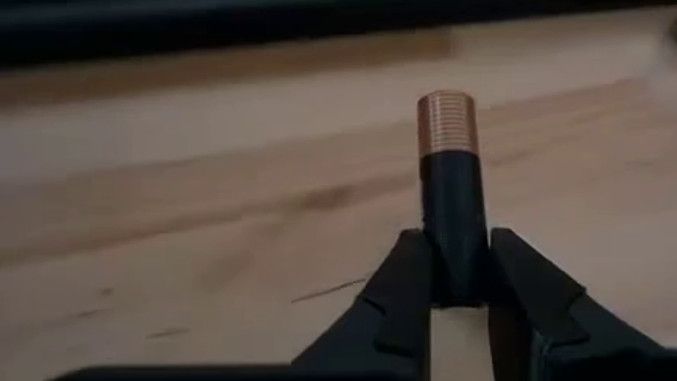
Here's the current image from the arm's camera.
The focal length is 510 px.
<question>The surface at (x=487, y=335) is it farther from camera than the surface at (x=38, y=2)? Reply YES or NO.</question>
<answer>NO.</answer>
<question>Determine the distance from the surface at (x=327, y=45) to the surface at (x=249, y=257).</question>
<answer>About 3.3 in.</answer>
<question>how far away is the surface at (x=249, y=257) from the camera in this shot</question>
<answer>About 5.7 in.</answer>
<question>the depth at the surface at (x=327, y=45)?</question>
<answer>About 7.3 in.</answer>
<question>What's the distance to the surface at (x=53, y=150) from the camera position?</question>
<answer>About 6.1 in.</answer>
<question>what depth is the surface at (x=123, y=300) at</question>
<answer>About 5.4 in.</answer>
